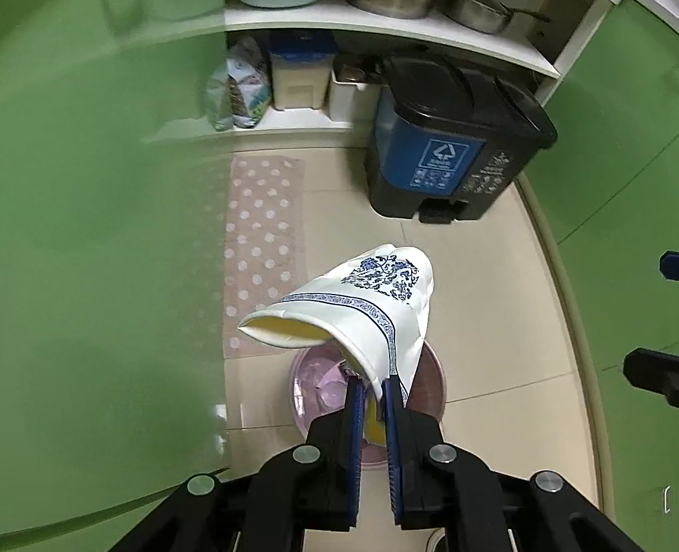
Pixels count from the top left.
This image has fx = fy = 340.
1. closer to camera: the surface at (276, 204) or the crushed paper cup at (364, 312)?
crushed paper cup at (364, 312)
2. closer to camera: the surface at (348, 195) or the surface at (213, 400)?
surface at (213, 400)
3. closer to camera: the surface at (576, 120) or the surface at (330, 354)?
surface at (330, 354)
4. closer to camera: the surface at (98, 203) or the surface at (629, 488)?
surface at (98, 203)
